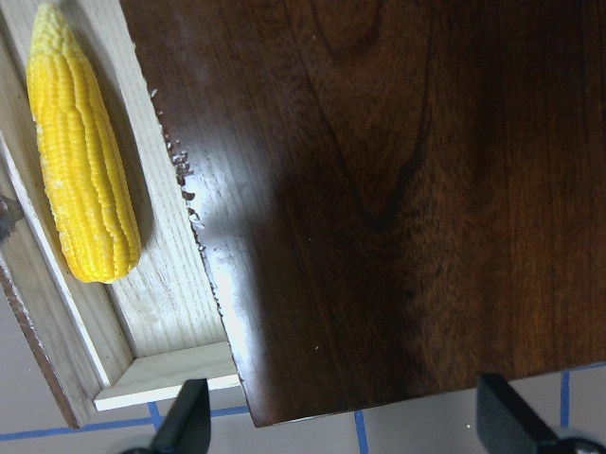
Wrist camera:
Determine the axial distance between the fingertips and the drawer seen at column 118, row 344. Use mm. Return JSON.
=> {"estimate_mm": 229}
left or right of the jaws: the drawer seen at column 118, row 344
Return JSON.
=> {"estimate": "left"}
